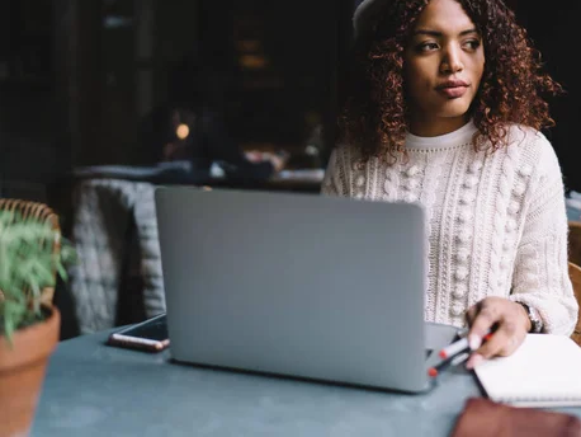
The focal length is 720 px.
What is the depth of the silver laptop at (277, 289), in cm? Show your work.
Edge pixels: (163, 280), (425, 297)
Physical span ~ 31.0 cm
Span in the image = sqrt((425 - 163)**2 + (297 - 280)**2) = 263 px
Distance from the camera = focal length * physical span / span in the image = 720 * 31.0 / 263 = 84.9 cm
